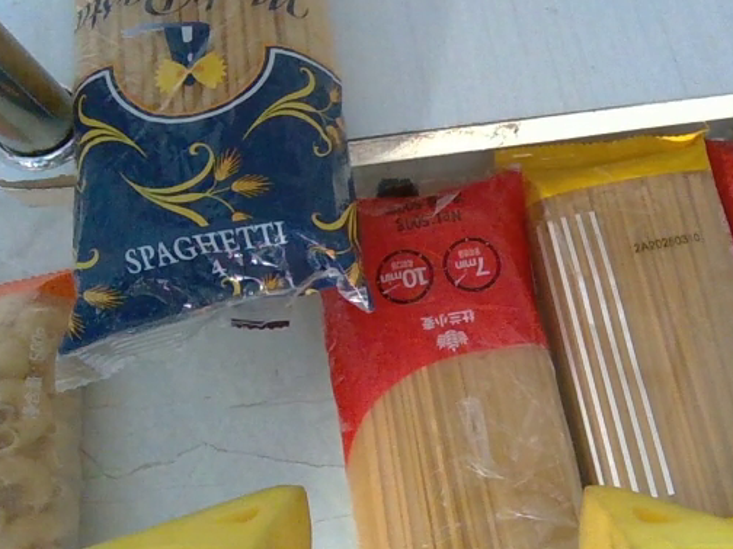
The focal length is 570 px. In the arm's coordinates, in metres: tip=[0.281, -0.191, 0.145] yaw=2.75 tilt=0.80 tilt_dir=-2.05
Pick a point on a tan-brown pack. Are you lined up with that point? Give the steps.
Tan-brown pack: at (202, 172)
Spot straight below the gripper: (416, 514)
Gap right in the image ~ -0.059 m
Gap up in the image ~ 0.083 m
Image right, in the arm's axes = (cos(yaw), sin(yaw)) = (cos(2.75), sin(2.75)) = (-0.924, 0.382)
Image up, in the arm's axes = (-sin(yaw), cos(yaw)) = (-0.382, -0.924)
Move = gap right * image right + gap up * image up = -0.059 * (-0.924, 0.382) + 0.083 * (-0.382, -0.924) = (0.023, -0.099) m
Target = tip + move = (0.281, -0.191) + (0.023, -0.099) = (0.304, -0.290) m
Distance to move = sqrt(0.023**2 + (-0.099)**2) = 0.102 m
Lined up (within 0.02 m)? 0.102 >= 0.02, so no
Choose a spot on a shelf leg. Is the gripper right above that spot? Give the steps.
Shelf leg: at (13, 106)
Spot straight below the gripper: (416, 514)
Gap right in the image ~ -0.114 m
Gap up in the image ~ 0.106 m
Image right, in the arm's axes = (cos(yaw), sin(yaw)) = (cos(2.75), sin(2.75)) = (-0.924, 0.382)
Image up, in the arm's axes = (-sin(yaw), cos(yaw)) = (-0.382, -0.924)
Move = gap right * image right + gap up * image up = -0.114 * (-0.924, 0.382) + 0.106 * (-0.382, -0.924) = (0.065, -0.141) m
Target = tip + move = (0.281, -0.191) + (0.065, -0.141) = (0.346, -0.332) m
Distance to move = sqrt(0.065**2 + (-0.141)**2) = 0.155 m
Lined up (within 0.02 m)? 0.155 >= 0.02, so no
